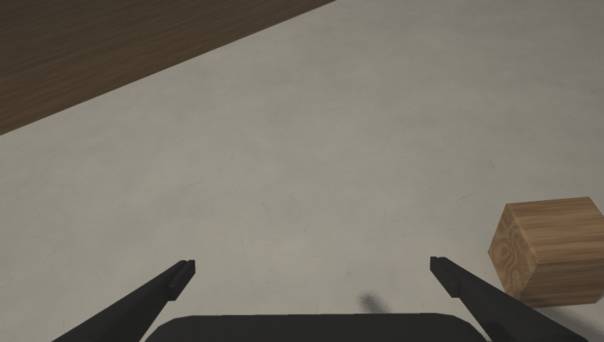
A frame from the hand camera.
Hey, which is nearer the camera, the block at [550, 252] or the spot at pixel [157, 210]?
block at [550, 252]
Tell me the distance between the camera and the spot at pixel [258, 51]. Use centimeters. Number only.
51.9
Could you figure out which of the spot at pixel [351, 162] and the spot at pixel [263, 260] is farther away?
spot at pixel [351, 162]
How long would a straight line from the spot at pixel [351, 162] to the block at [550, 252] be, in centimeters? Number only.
17.3
